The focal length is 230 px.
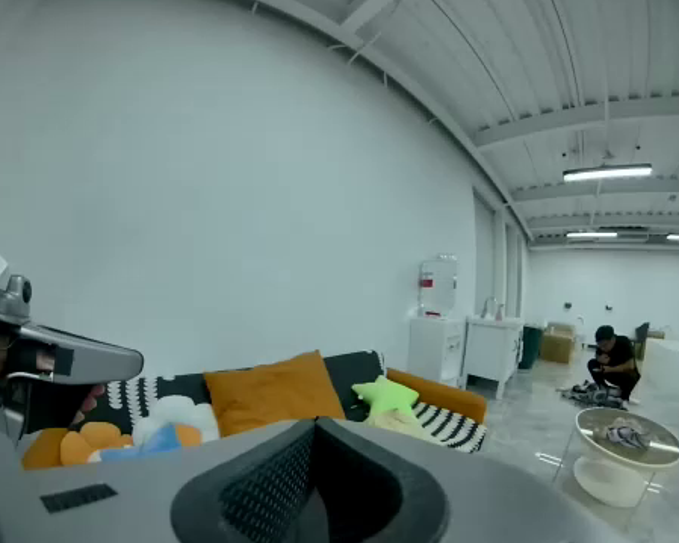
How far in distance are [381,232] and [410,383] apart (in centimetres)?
93.0

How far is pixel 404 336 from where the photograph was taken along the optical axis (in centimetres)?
158.5

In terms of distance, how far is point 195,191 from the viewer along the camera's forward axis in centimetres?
80.2

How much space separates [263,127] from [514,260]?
4.960 meters

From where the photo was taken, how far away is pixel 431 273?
1.591 metres

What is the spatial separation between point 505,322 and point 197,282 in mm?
2638

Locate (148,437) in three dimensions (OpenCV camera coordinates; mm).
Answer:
(-581, 496, 444)

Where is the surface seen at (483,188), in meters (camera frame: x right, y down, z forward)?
(2.036, -1.215, 2.981)

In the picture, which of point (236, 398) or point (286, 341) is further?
point (286, 341)

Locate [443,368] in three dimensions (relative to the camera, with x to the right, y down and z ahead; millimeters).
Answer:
(729, 643, 1421)

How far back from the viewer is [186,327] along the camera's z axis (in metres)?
0.741

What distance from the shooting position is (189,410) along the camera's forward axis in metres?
0.596

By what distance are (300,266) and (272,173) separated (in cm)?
46.3

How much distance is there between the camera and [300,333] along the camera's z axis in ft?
3.459

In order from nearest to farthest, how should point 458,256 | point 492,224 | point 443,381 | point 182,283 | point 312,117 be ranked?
point 182,283, point 312,117, point 443,381, point 458,256, point 492,224

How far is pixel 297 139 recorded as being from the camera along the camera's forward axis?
111.3 centimetres

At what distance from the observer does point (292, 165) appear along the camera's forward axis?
1.088 meters

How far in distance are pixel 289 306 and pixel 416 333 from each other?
3.349 ft

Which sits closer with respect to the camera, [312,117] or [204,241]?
[204,241]

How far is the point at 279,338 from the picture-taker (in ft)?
3.226

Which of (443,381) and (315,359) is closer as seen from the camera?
(315,359)

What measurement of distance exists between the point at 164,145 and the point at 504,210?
15.479 ft

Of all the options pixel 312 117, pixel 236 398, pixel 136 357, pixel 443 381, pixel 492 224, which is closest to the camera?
pixel 136 357
